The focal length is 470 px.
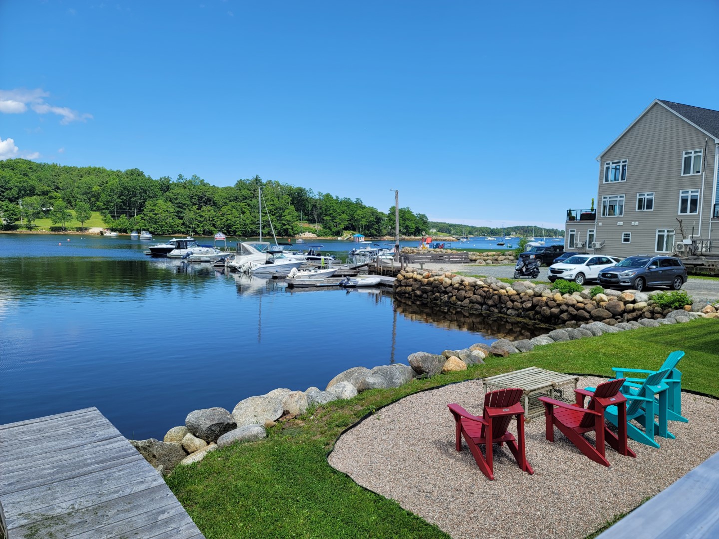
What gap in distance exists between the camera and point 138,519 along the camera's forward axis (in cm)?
394

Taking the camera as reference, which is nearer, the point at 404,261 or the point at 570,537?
the point at 570,537

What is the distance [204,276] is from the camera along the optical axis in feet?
155

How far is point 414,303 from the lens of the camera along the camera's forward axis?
32688 millimetres

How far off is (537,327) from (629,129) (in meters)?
21.6

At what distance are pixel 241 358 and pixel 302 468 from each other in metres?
11.7

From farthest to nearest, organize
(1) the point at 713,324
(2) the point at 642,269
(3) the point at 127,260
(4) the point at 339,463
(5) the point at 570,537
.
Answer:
(3) the point at 127,260 → (2) the point at 642,269 → (1) the point at 713,324 → (4) the point at 339,463 → (5) the point at 570,537

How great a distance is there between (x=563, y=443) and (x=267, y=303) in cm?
2631

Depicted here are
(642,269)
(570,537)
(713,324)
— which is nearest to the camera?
(570,537)

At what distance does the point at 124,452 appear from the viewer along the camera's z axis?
5.18m

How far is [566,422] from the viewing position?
6309 mm

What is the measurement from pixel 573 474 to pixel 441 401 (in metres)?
2.95

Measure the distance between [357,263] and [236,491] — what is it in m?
46.8

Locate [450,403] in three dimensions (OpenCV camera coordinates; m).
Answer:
(1.59, 2.34, 8.18)

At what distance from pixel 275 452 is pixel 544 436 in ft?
12.6

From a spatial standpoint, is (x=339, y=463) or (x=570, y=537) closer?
(x=570, y=537)

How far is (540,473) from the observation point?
5.66 m

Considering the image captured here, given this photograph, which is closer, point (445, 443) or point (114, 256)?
point (445, 443)

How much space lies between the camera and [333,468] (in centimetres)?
589

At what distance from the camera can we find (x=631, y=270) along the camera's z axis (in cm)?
2306

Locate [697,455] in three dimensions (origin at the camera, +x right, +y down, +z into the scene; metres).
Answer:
(4.41, 2.43, 6.11)

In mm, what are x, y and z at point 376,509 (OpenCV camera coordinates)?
(177, 2541, 4941)

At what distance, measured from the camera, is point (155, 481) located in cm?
455
